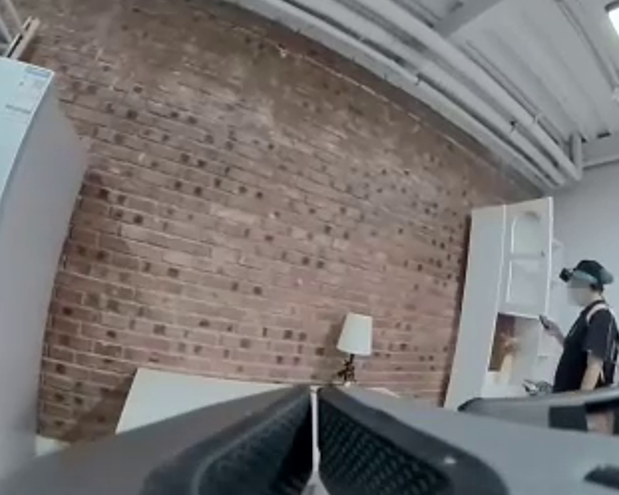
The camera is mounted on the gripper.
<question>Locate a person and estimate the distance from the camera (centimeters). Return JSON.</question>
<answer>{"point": [588, 336], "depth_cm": 123.5}</answer>
